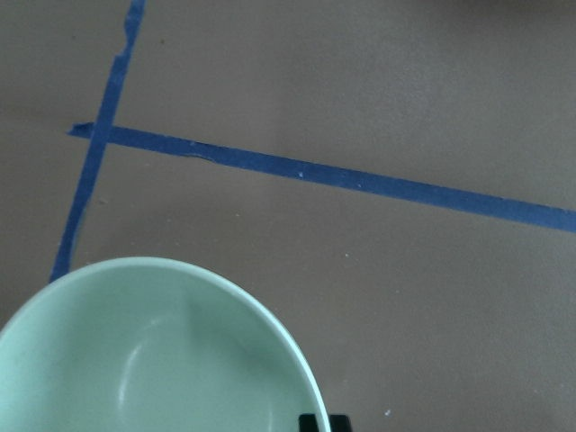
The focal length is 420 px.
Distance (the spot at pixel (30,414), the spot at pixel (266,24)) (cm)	21.5
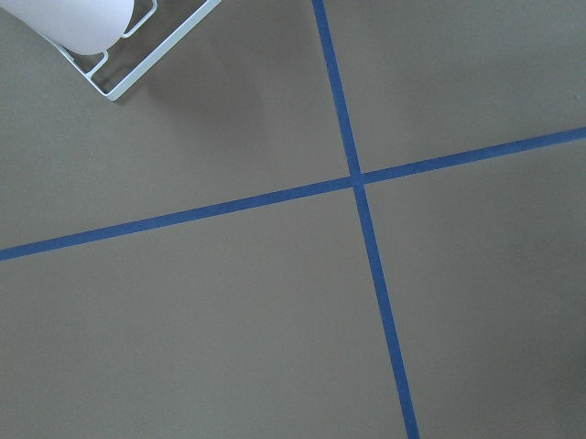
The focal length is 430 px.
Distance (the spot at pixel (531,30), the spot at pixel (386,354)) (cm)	31.7
